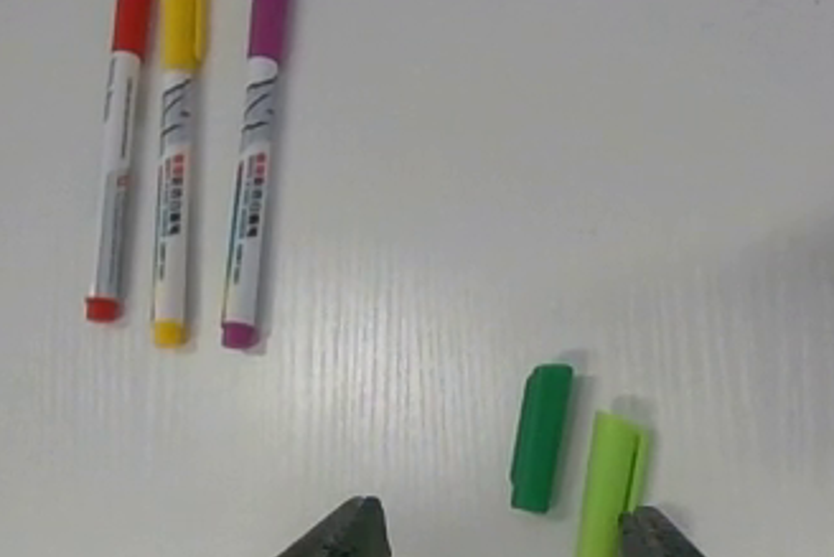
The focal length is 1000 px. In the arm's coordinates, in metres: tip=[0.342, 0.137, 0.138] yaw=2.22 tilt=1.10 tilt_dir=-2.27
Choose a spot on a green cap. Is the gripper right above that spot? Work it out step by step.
Green cap: pixel (547, 398)
Where the gripper would land: (720, 544)
Error right in the picture ≈ -0.046 m
Error up in the picture ≈ 0.040 m
Picture right, in the arm's axes = (cos(yaw), sin(yaw)) = (cos(2.22), sin(2.22)) = (-0.605, 0.797)
Picture up, in the arm's axes = (-sin(yaw), cos(yaw)) = (-0.797, -0.605)
Move = error right · picture right + error up · picture up = -0.046 · (-0.605, 0.797) + 0.040 · (-0.797, -0.605) = (-0.004, -0.061) m
Goal = tip + move = (0.342, 0.137) + (-0.004, -0.061) = (0.338, 0.076) m
Distance to move = √((-0.004)² + (-0.061)²) = 0.061 m
Lined up (within 0.02 m)? 0.061 ≥ 0.02, so no
